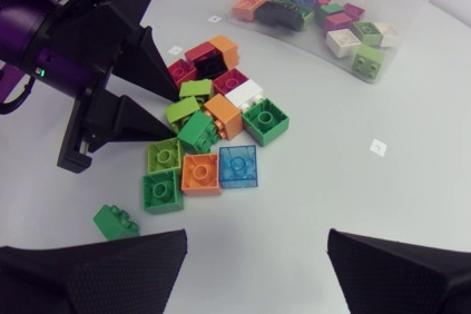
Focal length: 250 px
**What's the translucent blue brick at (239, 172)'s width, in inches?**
1.2 in

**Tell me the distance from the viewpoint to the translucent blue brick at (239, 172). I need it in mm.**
210 mm

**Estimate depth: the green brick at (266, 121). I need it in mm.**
237 mm

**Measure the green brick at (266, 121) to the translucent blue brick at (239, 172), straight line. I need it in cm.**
5.9 cm

